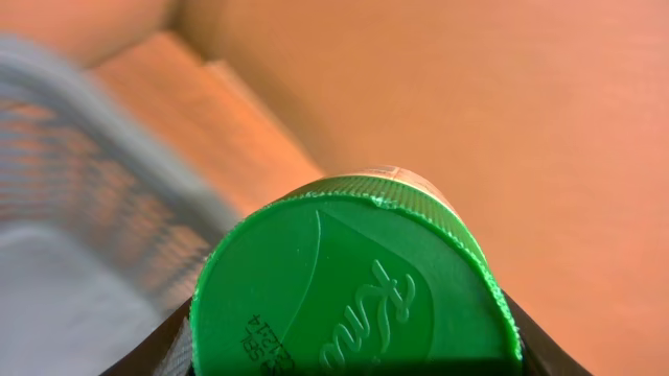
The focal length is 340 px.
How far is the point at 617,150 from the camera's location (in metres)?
0.42

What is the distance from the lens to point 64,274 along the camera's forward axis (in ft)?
1.22

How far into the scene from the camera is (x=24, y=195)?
1.069 ft

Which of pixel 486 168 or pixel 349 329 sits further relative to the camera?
pixel 486 168

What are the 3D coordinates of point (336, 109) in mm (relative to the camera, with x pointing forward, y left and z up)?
(589, -1, 138)

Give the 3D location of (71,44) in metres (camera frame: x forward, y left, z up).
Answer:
(0.473, 0.372, 0.204)

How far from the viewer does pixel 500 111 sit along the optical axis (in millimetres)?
458

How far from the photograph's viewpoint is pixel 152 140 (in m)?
0.21

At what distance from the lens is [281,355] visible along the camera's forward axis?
6.6cm

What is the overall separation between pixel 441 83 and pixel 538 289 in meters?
0.45

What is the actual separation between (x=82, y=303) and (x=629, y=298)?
797 millimetres

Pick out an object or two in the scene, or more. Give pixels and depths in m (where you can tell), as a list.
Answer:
- green-lidded round container (345, 282): 0.065 m
- grey plastic mesh basket (72, 218)

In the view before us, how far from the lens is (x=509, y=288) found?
2.234 ft

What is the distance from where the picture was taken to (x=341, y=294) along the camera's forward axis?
65mm

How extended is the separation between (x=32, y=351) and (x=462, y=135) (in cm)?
57.5

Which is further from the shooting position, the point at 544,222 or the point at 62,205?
the point at 544,222

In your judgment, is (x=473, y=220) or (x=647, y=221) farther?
(x=473, y=220)

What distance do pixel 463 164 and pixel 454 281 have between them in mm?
515
